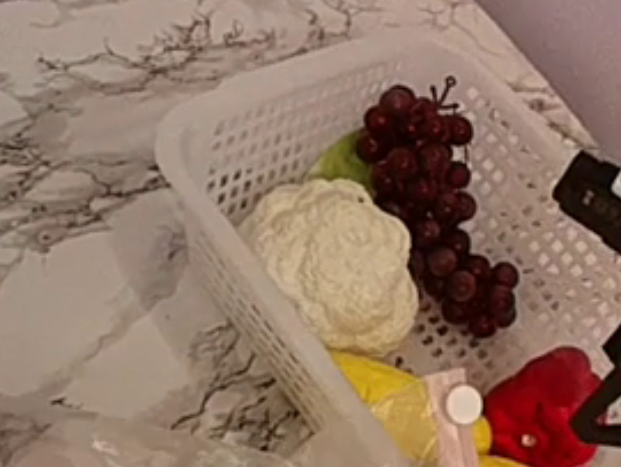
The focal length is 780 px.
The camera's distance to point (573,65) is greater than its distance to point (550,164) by 26.1 cm.
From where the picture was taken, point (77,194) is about 47.1 cm away.
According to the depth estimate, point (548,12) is 77.5 cm from the camera.
